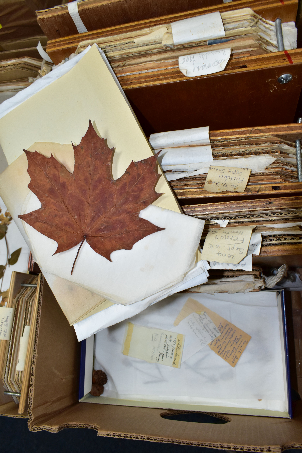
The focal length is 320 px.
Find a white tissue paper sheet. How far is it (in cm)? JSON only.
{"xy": [203, 363], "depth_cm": 60.3}
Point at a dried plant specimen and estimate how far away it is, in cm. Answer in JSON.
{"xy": [92, 198], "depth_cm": 40.7}
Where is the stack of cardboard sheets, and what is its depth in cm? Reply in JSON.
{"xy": [171, 49], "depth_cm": 40.9}
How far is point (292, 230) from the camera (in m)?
0.426
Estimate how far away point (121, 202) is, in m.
0.401
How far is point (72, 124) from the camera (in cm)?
43.2
